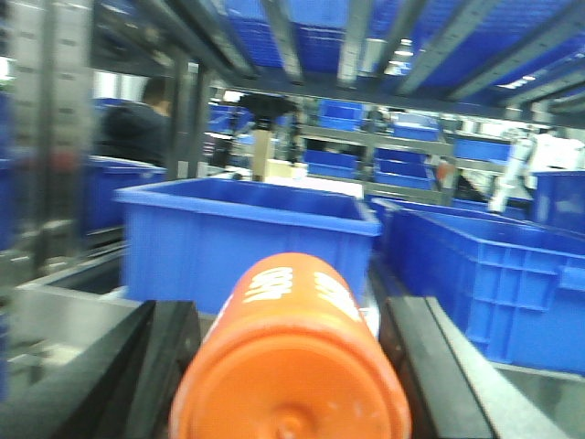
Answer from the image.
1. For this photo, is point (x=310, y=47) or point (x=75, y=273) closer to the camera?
point (x=75, y=273)
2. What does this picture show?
A gripper's dark fingers are around a shiny orange object, with blue plastic bins and metal shelving behind it.
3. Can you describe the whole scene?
The view looks out over a storage or work area with many blue plastic bins, some on the racks at the back and larger ones nearer the camera. A rounded orange object sits between dark gripper fingers at the bottom. A person in dark clothing is partly visible at the upper left.
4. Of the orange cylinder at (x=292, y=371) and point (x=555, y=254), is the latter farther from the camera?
yes
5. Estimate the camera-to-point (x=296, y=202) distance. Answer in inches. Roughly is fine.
40
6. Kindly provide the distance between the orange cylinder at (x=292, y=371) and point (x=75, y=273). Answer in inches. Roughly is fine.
27
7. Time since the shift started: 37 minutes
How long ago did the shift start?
37 minutes
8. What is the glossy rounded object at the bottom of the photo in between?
The dark gripper fingers
